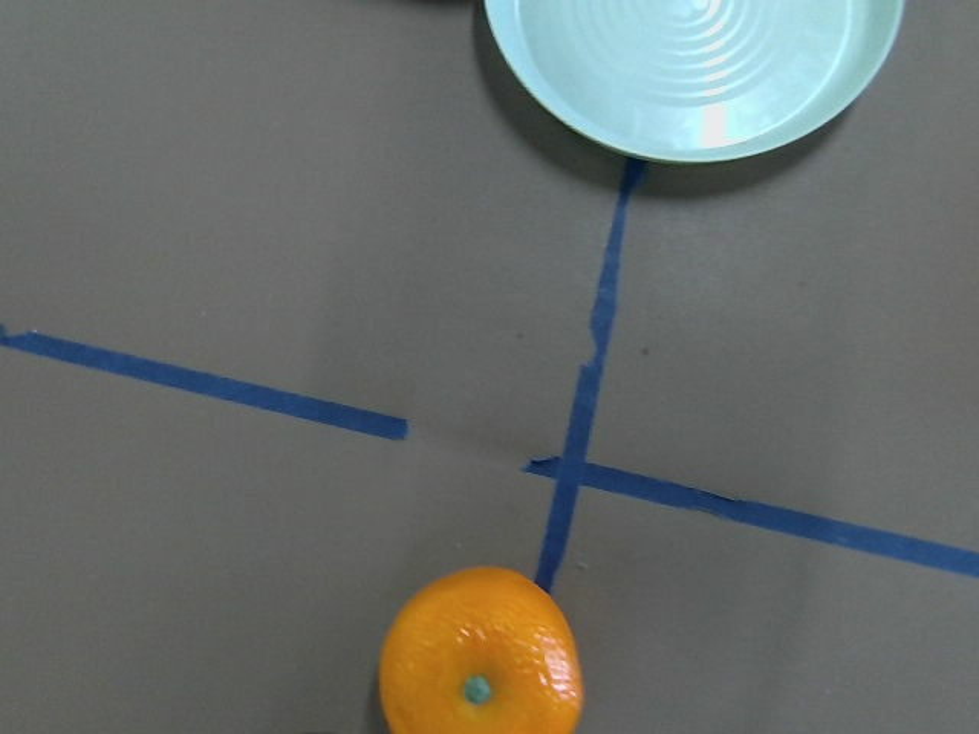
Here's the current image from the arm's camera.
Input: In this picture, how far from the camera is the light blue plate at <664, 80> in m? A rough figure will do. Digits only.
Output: 0.32
